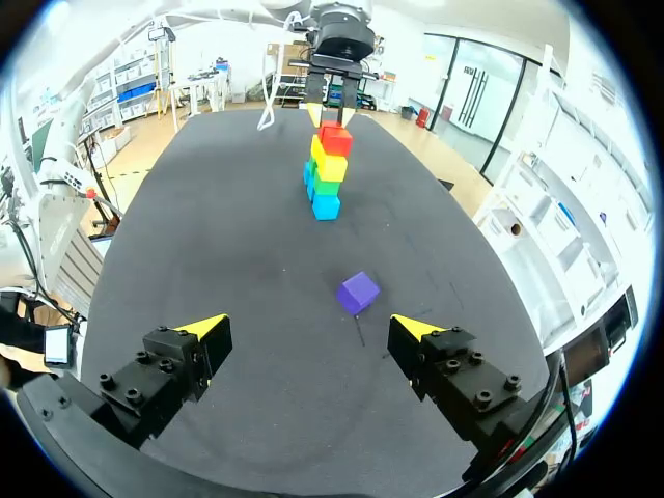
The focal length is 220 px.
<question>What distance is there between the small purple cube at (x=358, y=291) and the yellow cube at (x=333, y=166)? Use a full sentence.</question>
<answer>The straight-line distance between the small purple cube at (x=358, y=291) and the yellow cube at (x=333, y=166) is 15.6 centimeters.</answer>
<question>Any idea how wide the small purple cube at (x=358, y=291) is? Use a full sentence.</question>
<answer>For the small purple cube at (x=358, y=291), the width is 4.0 centimeters.</answer>
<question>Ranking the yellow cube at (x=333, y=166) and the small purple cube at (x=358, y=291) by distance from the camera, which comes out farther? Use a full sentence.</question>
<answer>Comparing how far the yellow cube at (x=333, y=166) and the small purple cube at (x=358, y=291) are from the camera, the farther is the yellow cube.</answer>
